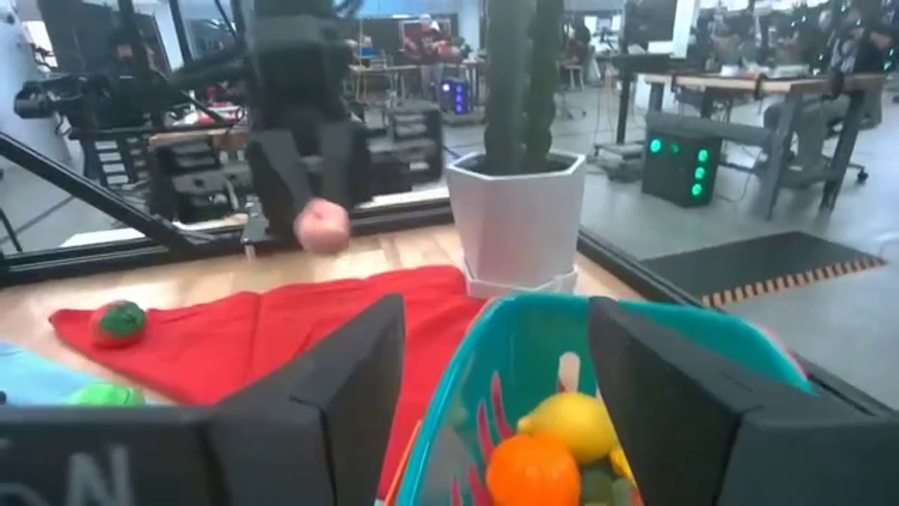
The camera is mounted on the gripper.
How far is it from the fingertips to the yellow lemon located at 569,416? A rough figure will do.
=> 20 cm
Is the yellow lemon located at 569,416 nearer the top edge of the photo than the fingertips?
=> no
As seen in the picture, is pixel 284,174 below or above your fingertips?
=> above
